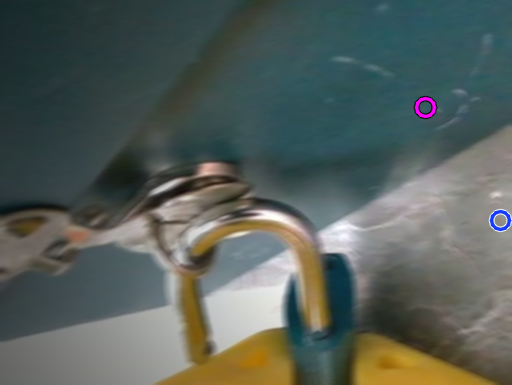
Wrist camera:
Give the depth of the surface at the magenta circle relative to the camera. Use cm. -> The surface at the magenta circle is at a depth of 6.7 cm.
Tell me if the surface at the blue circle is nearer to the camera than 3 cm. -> No.
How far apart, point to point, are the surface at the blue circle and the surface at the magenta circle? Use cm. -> In the real scene, the surface at the blue circle and the surface at the magenta circle are separated by 2.5 cm, point to point.
